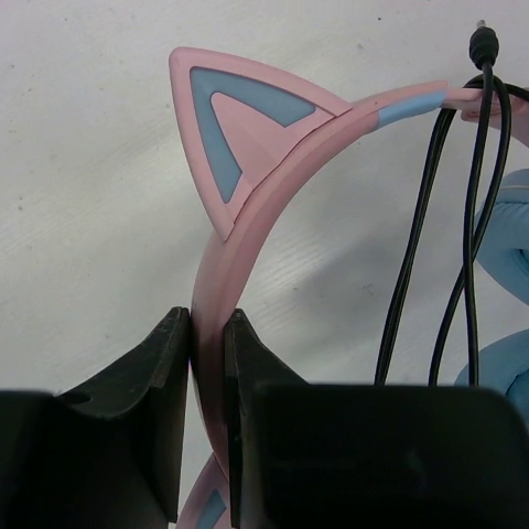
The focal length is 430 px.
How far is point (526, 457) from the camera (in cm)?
3.1
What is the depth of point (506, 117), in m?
0.14
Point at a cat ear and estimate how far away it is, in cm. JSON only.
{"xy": [246, 110], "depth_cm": 11.7}
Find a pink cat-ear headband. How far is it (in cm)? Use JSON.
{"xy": [260, 127], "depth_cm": 11.9}
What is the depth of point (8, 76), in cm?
27.1
